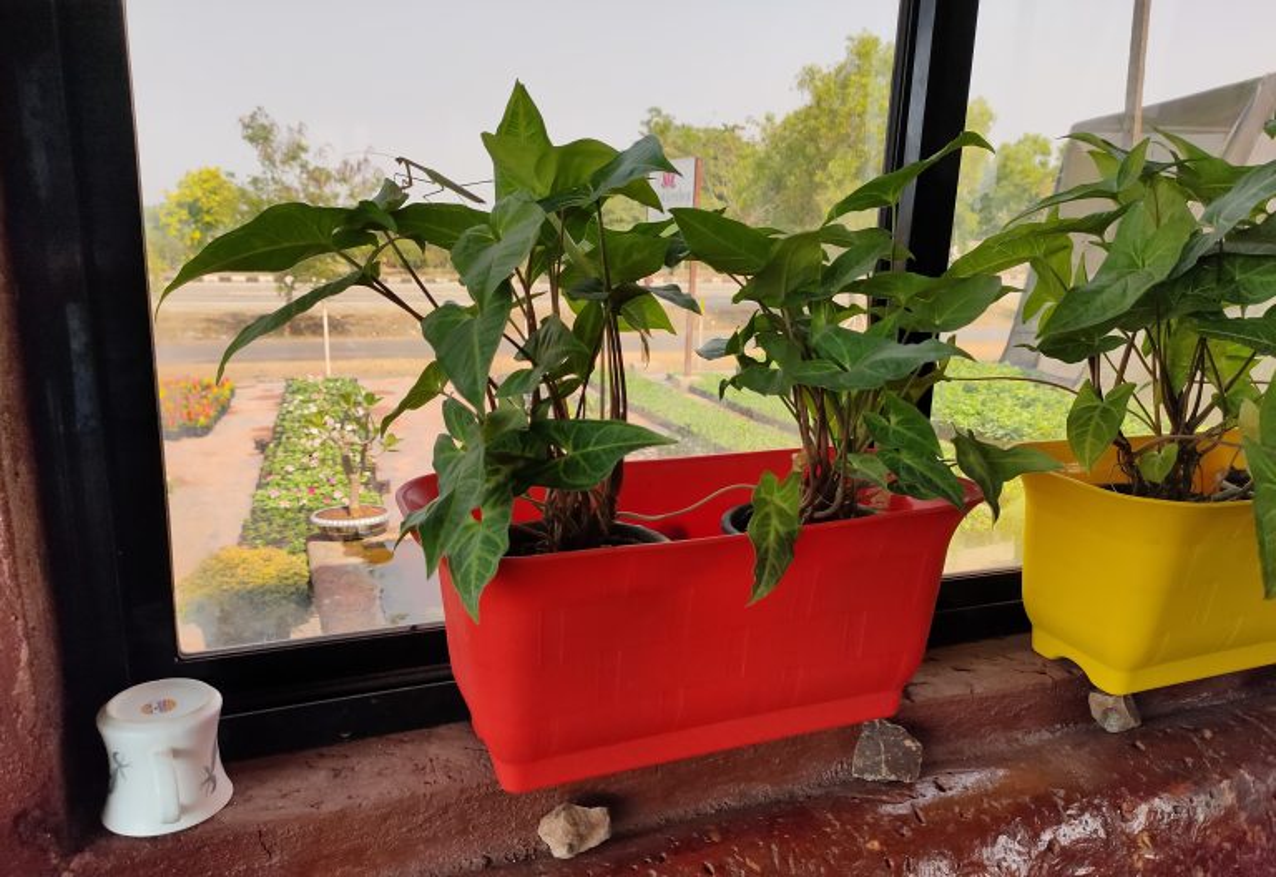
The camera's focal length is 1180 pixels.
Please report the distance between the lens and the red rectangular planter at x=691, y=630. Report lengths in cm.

63.0 centimetres

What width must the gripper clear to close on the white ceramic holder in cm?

8.4 centimetres

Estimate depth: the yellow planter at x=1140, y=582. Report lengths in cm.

73.7 centimetres

